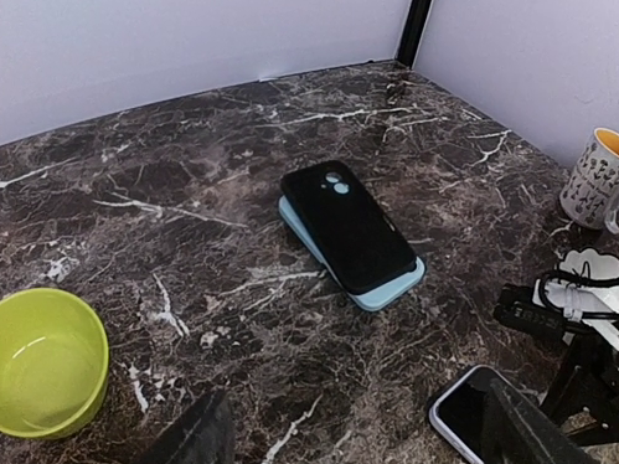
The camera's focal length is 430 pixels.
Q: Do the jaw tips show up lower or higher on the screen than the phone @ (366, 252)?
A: Lower.
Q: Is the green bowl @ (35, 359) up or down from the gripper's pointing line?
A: Down.
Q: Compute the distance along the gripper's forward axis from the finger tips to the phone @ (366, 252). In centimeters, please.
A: 26.5 centimeters.
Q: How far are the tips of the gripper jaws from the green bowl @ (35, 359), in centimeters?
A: 28.6 centimeters.
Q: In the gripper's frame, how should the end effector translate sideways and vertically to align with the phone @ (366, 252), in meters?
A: 0.011 meters right and 0.123 meters down.
